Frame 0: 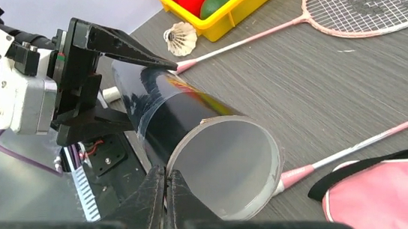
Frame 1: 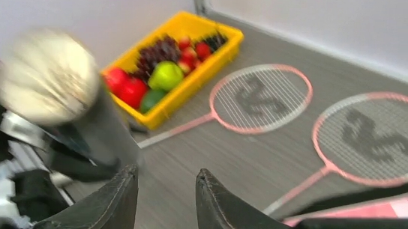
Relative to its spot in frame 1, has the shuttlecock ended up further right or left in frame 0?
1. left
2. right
2.

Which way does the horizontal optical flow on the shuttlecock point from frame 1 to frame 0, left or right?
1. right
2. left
1.

